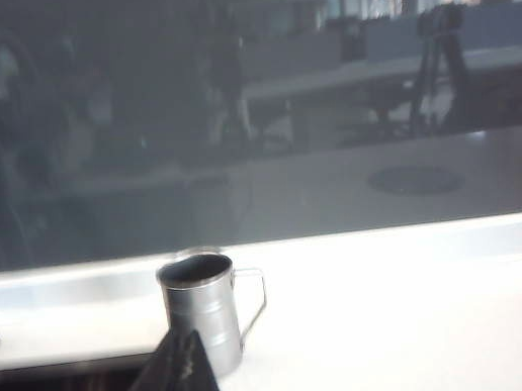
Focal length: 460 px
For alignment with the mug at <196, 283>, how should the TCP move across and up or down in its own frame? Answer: left 25 mm, down 223 mm
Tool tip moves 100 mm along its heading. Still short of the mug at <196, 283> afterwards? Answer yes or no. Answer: yes
